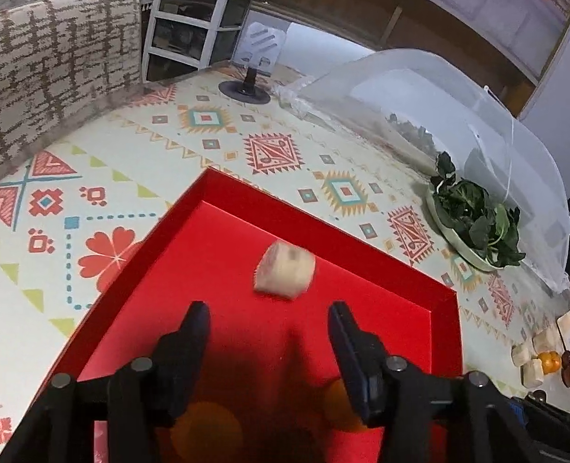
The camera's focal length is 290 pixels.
Behind the spot at <371, 434>, at a greater camera distance, sits the spot at <39, 133>, by 17.7 cm.
Behind the spot at <264, 444>, at a greater camera distance, sits the spot at <490, 209>, by 19.0 cm.
Behind the spot at <462, 170>, at a greater camera distance, sits the spot at <147, 18>, by 54.1 cm.
Along the camera's viewing axis, the spot at <218, 250> is 19.8 cm out.
The 3D distance between the spot at <218, 250> and the spot at <264, 444> comes to 13.1 cm.
The spot at <147, 18> and the spot at <39, 133> are 115.9 cm apart.
